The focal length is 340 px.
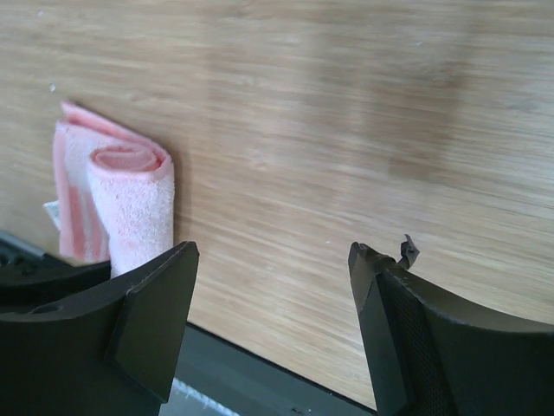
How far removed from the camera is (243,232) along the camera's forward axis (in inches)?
9.76

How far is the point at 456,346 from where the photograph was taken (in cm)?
6.2

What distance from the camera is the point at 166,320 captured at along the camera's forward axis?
110 mm

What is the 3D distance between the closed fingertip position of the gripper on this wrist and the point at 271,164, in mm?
75

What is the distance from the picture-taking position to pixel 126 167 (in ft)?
0.755

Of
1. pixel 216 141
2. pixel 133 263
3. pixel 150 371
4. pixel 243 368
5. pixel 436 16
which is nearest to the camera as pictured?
pixel 150 371

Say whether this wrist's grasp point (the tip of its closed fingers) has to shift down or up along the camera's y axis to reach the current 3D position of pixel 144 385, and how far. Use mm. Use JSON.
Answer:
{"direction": "down", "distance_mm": 31}

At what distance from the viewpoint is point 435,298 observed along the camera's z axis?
3.34 inches

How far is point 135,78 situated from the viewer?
0.750 feet

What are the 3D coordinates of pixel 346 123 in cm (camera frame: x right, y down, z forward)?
(3.6, -4.4, 17.8)

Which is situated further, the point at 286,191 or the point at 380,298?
the point at 286,191

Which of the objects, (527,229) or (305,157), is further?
(305,157)

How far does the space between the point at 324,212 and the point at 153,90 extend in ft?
0.457

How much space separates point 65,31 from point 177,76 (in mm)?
101

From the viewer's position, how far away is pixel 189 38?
0.197 m

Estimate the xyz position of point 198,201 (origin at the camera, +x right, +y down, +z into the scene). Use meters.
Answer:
(-0.060, -0.005, 0.254)

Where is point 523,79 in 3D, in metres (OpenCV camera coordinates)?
(0.100, -0.052, 0.136)

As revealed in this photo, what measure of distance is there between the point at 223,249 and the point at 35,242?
301 millimetres

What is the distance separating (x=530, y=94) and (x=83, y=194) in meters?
0.337

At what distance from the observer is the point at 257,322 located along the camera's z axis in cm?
28.9

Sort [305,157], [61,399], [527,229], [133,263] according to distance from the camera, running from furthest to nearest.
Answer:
[133,263]
[305,157]
[527,229]
[61,399]

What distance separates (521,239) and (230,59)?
0.178 m

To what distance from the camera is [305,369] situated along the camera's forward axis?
28.9 cm

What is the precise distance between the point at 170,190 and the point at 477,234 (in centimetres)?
19.3

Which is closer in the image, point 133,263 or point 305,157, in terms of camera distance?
point 305,157

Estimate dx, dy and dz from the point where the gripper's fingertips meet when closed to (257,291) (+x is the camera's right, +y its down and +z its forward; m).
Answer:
(-0.014, 0.049, 0.121)

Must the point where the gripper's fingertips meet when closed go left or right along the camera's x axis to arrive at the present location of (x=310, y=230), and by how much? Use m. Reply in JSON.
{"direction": "right", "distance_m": 0.024}
